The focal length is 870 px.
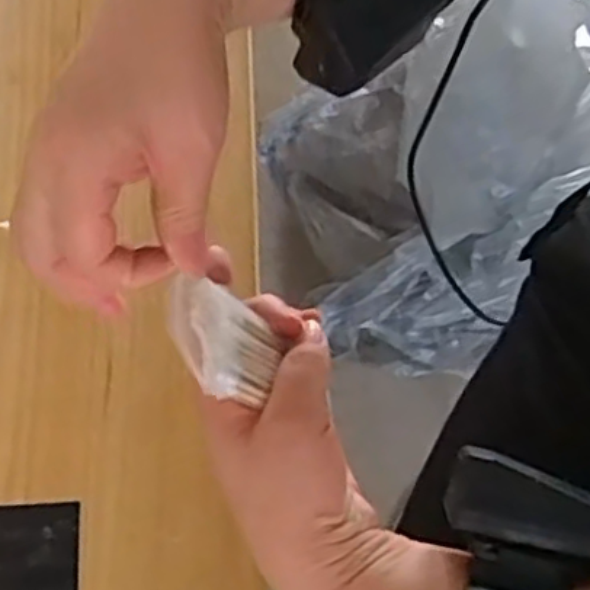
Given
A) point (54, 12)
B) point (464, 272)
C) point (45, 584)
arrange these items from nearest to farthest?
point (45, 584) → point (54, 12) → point (464, 272)

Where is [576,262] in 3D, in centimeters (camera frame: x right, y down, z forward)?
(14.6, -1.6, 46.8)

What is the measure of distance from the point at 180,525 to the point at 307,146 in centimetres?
73.2

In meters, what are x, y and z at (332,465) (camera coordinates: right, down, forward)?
(0.014, 0.068, 0.341)

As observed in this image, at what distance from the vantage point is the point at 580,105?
3.347 feet

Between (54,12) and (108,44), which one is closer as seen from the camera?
(108,44)

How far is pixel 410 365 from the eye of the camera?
1.040 metres

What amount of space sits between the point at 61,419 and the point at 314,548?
199mm

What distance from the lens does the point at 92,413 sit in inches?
18.74

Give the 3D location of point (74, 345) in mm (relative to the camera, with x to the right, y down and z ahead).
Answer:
(-127, 29, 492)

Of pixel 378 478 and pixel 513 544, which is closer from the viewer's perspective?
pixel 513 544

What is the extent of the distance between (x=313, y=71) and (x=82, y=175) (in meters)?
0.119

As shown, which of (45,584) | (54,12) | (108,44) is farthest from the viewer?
(54,12)

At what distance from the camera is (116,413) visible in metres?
0.477

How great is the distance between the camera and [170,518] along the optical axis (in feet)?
1.479

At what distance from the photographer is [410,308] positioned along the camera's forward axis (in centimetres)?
98.0

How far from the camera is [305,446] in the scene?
0.337 m

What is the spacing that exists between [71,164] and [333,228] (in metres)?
0.742

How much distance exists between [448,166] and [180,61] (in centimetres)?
67.9

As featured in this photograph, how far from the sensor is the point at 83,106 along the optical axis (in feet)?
1.017

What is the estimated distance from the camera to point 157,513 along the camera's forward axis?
452 mm

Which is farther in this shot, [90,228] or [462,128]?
[462,128]

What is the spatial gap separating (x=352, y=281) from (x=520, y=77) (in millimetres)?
290
